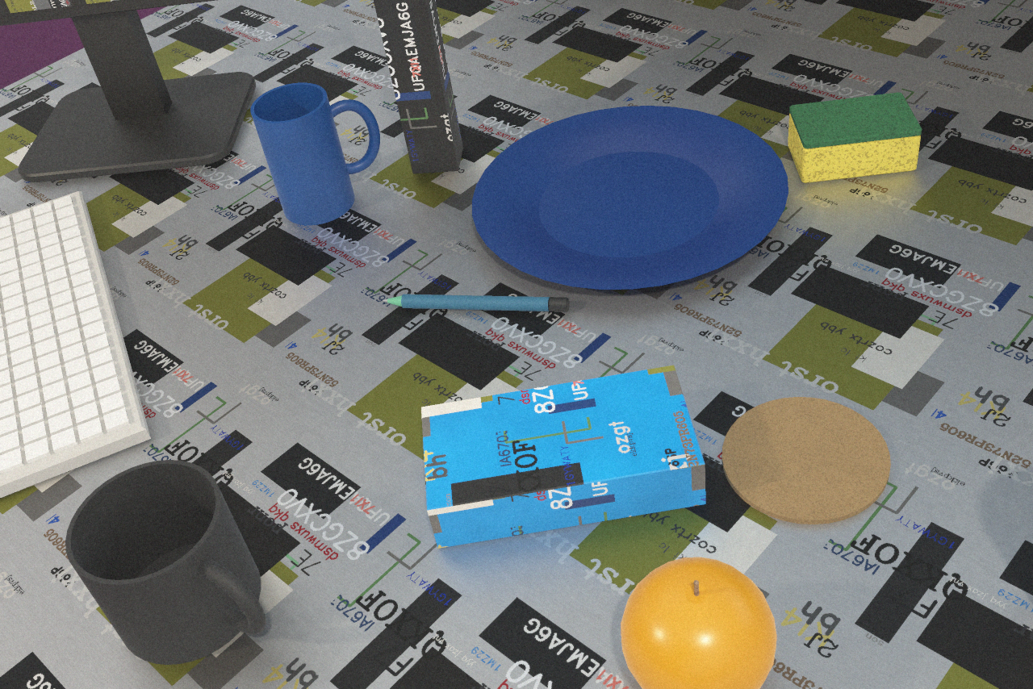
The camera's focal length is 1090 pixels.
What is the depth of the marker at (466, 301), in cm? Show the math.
Physical span ≈ 15.0 cm
Edge pixels: (382, 300), (569, 304)
Span in pixels = sqrt((569 - 382)^2 + (304 - 300)^2) = 187 px
Distance = focal length * physical span / span in pixels = 1090 * 15.0 / 187 = 87.4 cm
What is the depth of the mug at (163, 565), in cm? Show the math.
Physical span ≈ 12.1 cm
Edge pixels: (119, 473), (207, 655)
Span in pixels = sqrt((207 - 119)^2 + (655 - 473)^2) = 202 px
Distance = focal length * physical span / span in pixels = 1090 * 12.1 / 202 = 65.3 cm
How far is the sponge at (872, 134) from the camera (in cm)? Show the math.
Physical span ≈ 10.6 cm
Edge pixels: (788, 145), (921, 129)
Span in pixels = sqrt((921 - 788)^2 + (145 - 129)^2) = 134 px
Distance = focal length * physical span / span in pixels = 1090 * 10.6 / 134 = 86.2 cm
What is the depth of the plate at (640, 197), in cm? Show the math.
Physical span ≈ 26.1 cm
Edge pixels: (473, 197), (787, 197)
Span in pixels = 787 - 473 = 314 px
Distance = focal length * physical span / span in pixels = 1090 * 26.1 / 314 = 90.6 cm
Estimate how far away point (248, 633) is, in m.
0.63
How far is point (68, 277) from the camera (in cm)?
93.2
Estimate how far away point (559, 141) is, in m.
0.99
